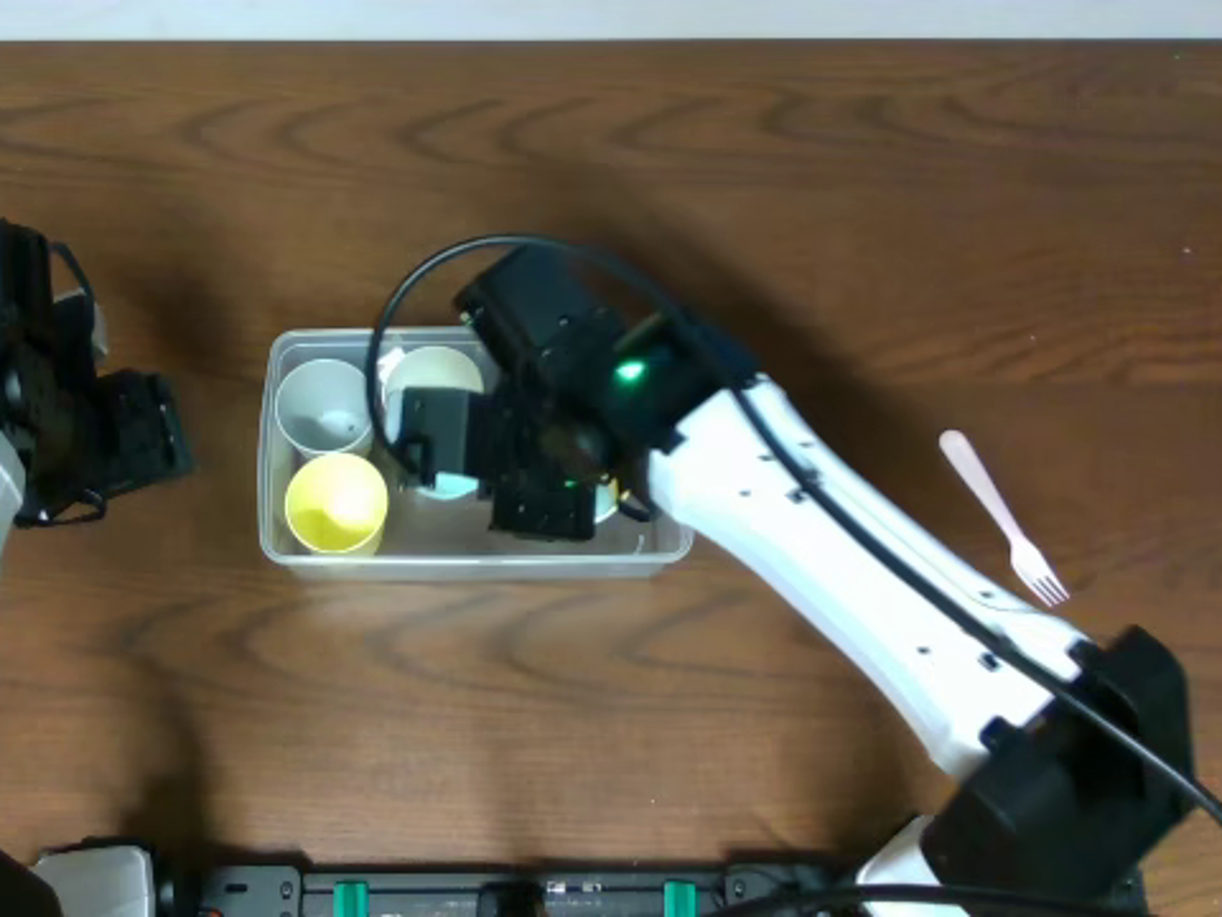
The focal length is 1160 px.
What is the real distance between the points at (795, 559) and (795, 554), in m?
0.003
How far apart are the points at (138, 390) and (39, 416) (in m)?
0.146
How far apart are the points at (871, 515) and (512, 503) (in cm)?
25.1
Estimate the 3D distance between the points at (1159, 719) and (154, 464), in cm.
51.2
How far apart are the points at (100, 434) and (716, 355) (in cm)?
35.1
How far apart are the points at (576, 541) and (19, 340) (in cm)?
33.1
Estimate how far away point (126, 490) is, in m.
0.699
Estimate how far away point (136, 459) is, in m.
0.685
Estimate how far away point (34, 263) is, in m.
0.612
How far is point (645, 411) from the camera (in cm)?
51.4
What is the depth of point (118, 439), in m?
0.688
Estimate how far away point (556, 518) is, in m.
0.691
